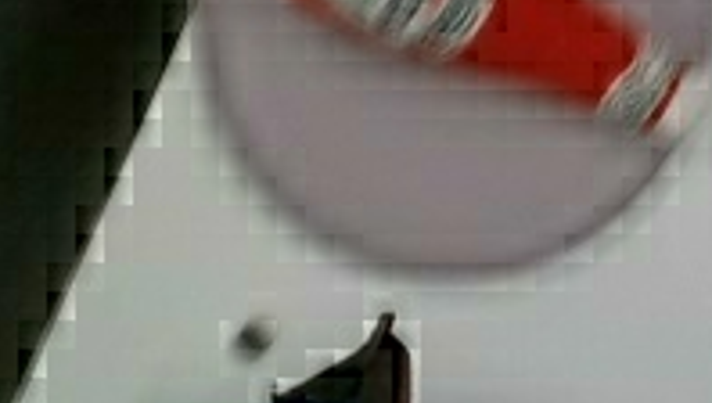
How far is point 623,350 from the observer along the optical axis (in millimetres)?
533

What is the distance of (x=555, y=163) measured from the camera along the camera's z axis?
535 mm

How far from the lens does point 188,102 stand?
21.43 inches

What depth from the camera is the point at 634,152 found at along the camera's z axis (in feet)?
1.74

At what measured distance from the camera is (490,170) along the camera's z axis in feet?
1.76

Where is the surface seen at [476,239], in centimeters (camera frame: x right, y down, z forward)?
(5.9, 1.8, 53.7)

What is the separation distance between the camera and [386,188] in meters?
0.54

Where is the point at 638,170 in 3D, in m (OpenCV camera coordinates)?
(0.137, -0.015, 0.530)

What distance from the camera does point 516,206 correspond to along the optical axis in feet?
1.76

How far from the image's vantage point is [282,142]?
1.773 ft

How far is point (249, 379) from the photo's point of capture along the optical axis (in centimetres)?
53.9

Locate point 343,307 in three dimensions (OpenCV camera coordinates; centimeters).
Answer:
(-0.6, 5.1, 53.9)
